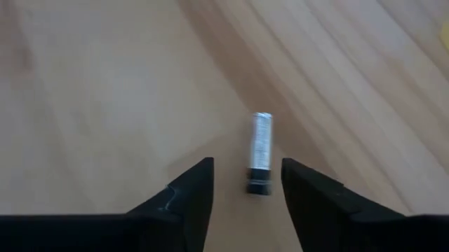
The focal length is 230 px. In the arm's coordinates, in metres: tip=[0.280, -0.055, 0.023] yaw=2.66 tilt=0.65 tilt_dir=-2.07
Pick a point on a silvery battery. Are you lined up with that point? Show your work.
Silvery battery: at (259, 162)
Where the gripper would land if it went straight down: (242, 173)
Error right in the image ≈ 0.010 m
Error up in the image ≈ 0.005 m
Image right, in the arm's axes = (cos(yaw), sin(yaw)) = (cos(2.66), sin(2.66)) = (-0.886, 0.463)
Image up, in the arm's axes = (-sin(yaw), cos(yaw)) = (-0.463, -0.886)
Move = error right · image right + error up · image up = 0.010 · (-0.886, 0.463) + 0.005 · (-0.463, -0.886) = (-0.011, 0.000) m
Goal = tip + move = (0.280, -0.055) + (-0.011, 0.000) = (0.269, -0.055) m
Distance to move = √((-0.011)² + 0.000²) = 0.011 m
Lined up (within 0.02 m)? 0.011 < 0.02, so yes
